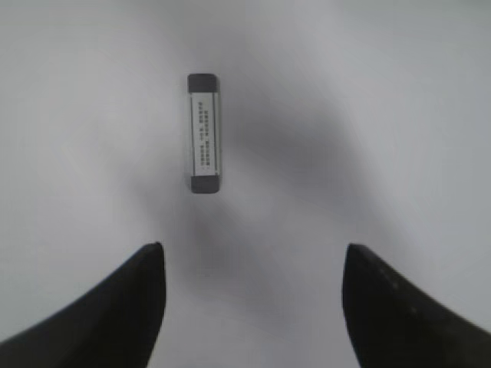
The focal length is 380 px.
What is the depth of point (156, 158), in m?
0.205
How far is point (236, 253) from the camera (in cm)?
21.8
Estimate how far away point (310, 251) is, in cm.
22.4
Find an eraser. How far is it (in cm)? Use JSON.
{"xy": [204, 134], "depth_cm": 19.9}
